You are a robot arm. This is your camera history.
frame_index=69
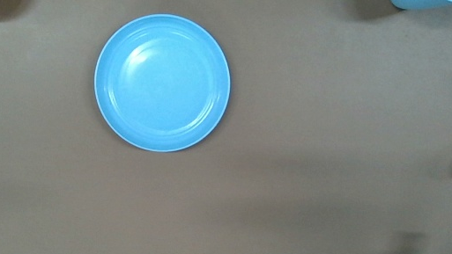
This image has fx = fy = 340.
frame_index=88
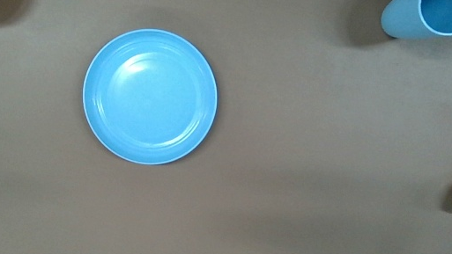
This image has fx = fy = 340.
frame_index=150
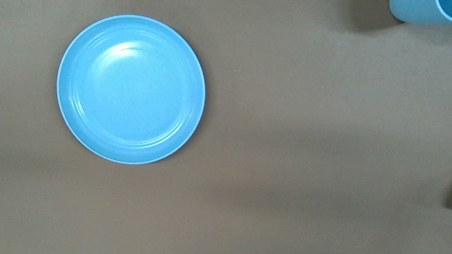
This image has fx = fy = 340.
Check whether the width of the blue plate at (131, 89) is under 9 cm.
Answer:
no
